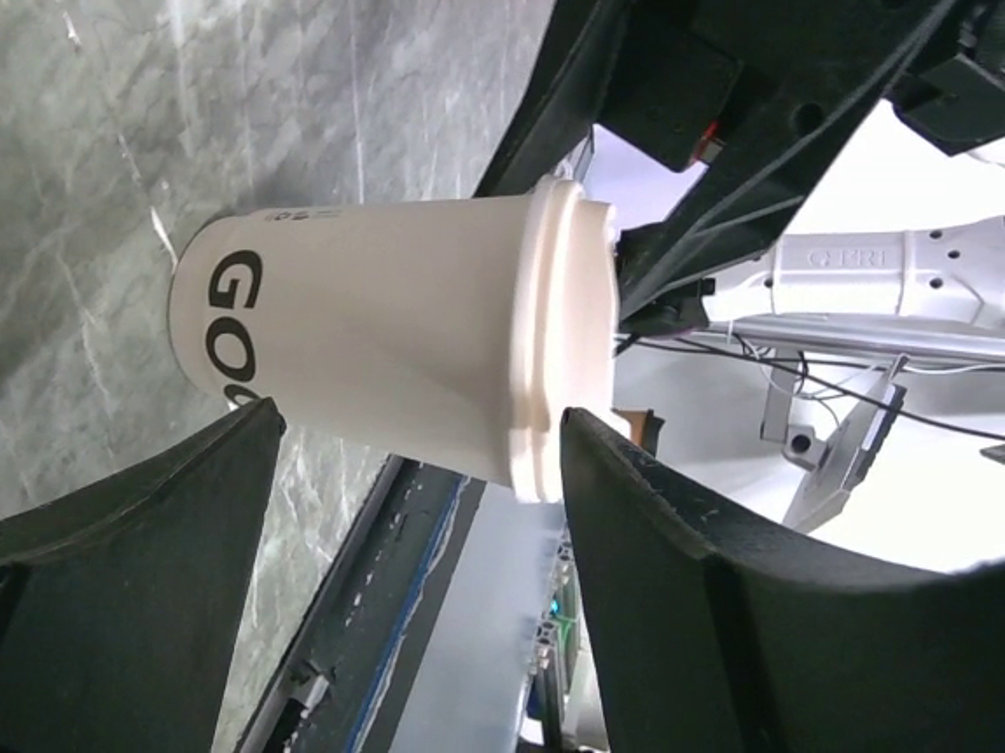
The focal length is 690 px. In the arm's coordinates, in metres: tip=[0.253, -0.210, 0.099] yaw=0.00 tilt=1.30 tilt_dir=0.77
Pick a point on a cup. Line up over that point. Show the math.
Cup: at (432, 332)
Where the gripper would land: (102, 381)
Gap right in the picture: about 0.017 m
Gap up in the picture: about 0.017 m
Picture right, in the arm's axes = (cos(yaw), sin(yaw)) = (cos(0.00), sin(0.00)) = (1.000, 0.000)
Picture up, in the arm's axes = (-sin(yaw), cos(yaw)) = (0.000, 1.000)
Move = gap right * picture right + gap up * picture up = 0.017 * (1.000, 0.000) + 0.017 * (0.000, 1.000) = (0.017, 0.017) m
New position = tip + move = (0.253, -0.210) + (0.017, 0.017) = (0.270, -0.193) m
Distance to move = sqrt(0.017^2 + 0.017^2) = 0.024 m
Lined up already (within 0.02 m)? 0.024 >= 0.02, so no
